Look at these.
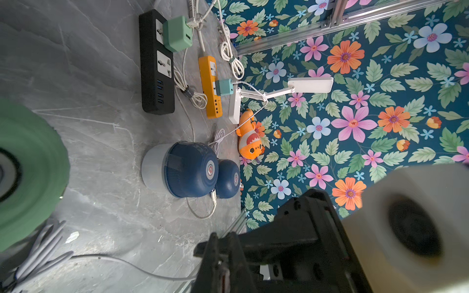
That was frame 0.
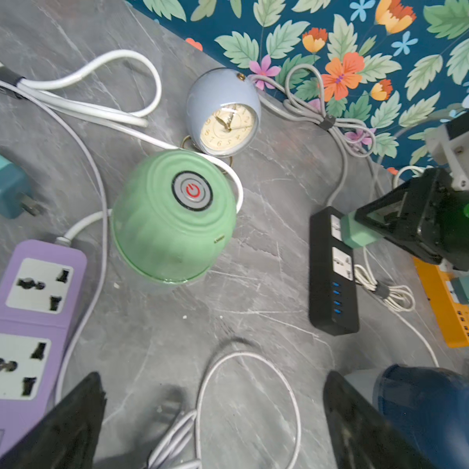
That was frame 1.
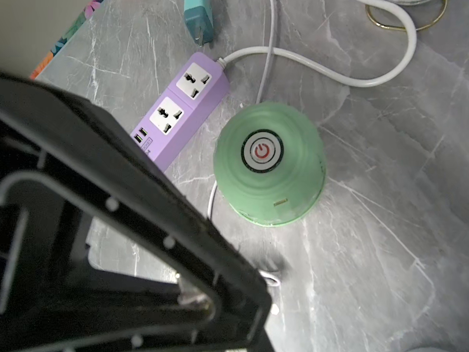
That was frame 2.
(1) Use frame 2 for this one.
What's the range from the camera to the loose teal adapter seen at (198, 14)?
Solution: 311 millimetres
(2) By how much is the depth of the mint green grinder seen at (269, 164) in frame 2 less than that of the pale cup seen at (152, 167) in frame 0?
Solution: 85 millimetres
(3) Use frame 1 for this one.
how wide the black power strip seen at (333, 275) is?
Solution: 59 millimetres
